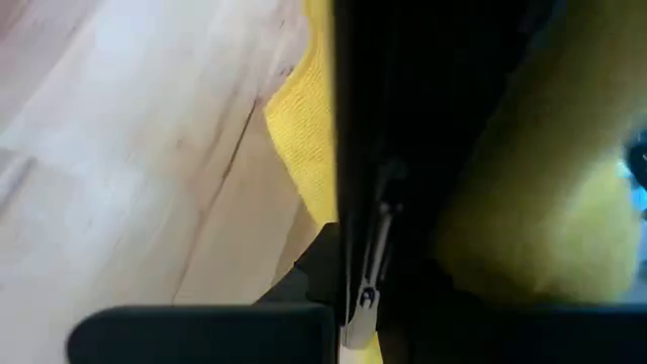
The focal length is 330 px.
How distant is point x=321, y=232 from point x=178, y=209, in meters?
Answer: Approximately 0.102 m.
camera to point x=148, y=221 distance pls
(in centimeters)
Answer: Approximately 15.9 cm.
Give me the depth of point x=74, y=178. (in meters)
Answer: Approximately 0.148 m.
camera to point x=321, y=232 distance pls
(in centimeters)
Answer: Approximately 9.6 cm.
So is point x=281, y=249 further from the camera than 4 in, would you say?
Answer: Yes.
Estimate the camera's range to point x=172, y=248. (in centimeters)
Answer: Approximately 16.2 cm.
